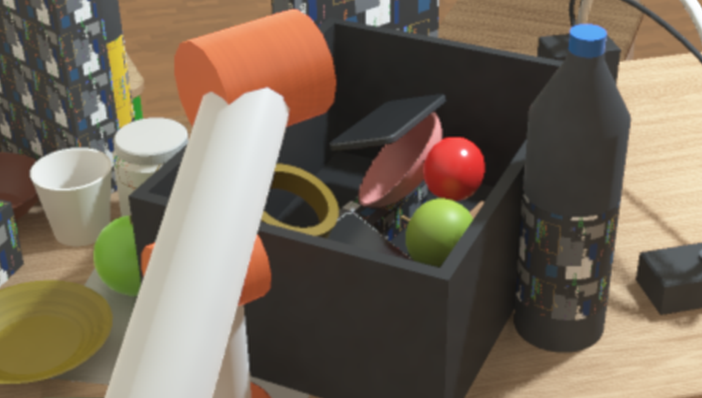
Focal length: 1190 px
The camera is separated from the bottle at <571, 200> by 102.0 cm.
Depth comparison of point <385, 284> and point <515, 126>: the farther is point <515, 126>.
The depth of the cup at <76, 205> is 123.5 cm.
